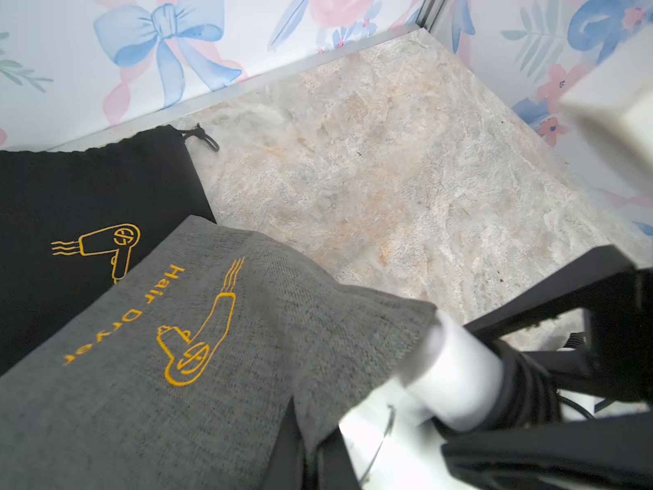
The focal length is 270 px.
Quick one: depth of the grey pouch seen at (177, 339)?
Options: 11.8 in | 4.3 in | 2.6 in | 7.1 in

7.1 in

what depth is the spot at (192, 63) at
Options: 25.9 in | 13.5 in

13.5 in

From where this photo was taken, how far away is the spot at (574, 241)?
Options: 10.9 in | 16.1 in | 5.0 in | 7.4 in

16.1 in

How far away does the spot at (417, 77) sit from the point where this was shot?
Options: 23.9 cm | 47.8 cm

47.8 cm

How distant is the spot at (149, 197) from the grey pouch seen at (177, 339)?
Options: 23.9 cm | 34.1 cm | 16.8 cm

16.8 cm

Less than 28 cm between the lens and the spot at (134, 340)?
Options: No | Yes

Yes

